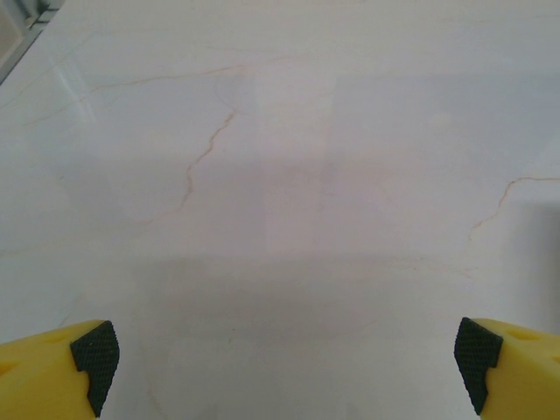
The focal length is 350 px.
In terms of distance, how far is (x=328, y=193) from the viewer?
228mm

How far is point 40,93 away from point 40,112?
2.7cm

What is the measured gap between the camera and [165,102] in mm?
283

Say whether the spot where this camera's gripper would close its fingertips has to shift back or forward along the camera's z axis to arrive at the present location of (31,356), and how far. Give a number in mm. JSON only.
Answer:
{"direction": "back", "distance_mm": 22}

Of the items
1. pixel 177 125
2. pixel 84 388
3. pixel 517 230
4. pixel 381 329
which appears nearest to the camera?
pixel 84 388

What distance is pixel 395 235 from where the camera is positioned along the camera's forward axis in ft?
0.687

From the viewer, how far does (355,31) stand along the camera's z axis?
13.68 inches

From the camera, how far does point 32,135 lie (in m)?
0.262

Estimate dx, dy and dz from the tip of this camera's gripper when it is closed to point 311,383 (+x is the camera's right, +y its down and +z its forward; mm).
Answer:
(13, 48, 70)

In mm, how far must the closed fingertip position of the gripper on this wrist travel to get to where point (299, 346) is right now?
87

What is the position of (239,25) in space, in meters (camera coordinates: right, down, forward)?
(-0.043, -0.190, 0.354)

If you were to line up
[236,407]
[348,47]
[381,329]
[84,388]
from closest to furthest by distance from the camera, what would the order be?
1. [84,388]
2. [236,407]
3. [381,329]
4. [348,47]

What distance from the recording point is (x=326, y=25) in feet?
1.159

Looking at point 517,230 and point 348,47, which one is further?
point 348,47

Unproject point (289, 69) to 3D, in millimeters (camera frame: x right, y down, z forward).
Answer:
(8, -126, 309)

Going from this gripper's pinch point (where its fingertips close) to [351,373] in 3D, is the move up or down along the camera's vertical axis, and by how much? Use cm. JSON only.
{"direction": "down", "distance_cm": 4.4}

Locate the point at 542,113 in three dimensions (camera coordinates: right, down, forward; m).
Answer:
(0.212, -0.078, 0.275)

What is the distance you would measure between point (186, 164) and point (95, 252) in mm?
82

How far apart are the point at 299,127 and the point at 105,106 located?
0.530 feet

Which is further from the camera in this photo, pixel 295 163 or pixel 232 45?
pixel 232 45

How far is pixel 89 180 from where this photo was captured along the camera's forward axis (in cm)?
23.6

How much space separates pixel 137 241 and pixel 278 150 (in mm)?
114

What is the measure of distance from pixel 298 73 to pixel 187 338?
0.236 meters

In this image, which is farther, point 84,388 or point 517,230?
point 517,230

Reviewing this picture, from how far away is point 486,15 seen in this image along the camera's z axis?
0.367 metres

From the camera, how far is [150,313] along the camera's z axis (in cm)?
18.3

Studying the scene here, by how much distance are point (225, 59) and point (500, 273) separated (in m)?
0.280
